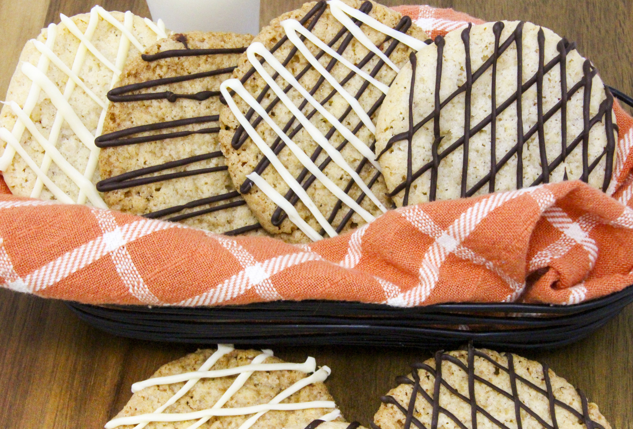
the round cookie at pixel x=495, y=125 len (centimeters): 7.4
